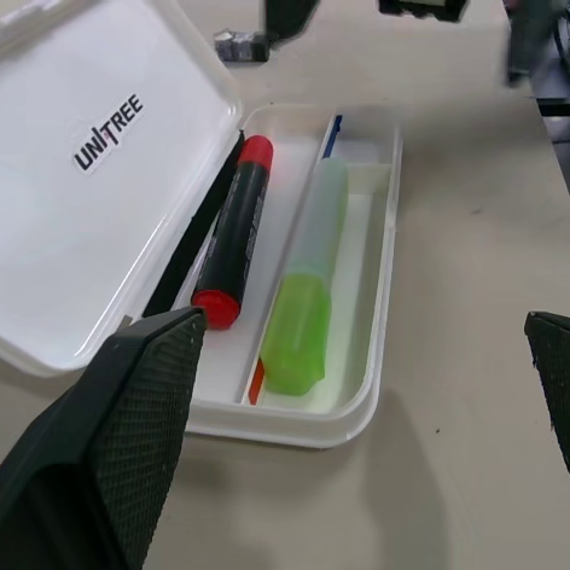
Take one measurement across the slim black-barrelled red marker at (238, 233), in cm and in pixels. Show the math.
Real size ≈ 1.7 cm
Edges: (216, 226), (255, 239)
Apparent size = √((255 - 216)² + (239 - 226)²) = 41 px
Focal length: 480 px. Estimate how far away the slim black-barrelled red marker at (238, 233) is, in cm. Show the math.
Depth = focal length · real size / apparent size = 480 · 1.7 / 41 = 19.9 cm
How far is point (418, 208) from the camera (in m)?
0.226
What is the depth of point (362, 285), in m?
0.193
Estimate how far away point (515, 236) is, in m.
0.209
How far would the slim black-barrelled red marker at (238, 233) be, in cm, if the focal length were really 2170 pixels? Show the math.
Depth = focal length · real size / apparent size = 2170 · 1.7 / 41 = 90.0 cm
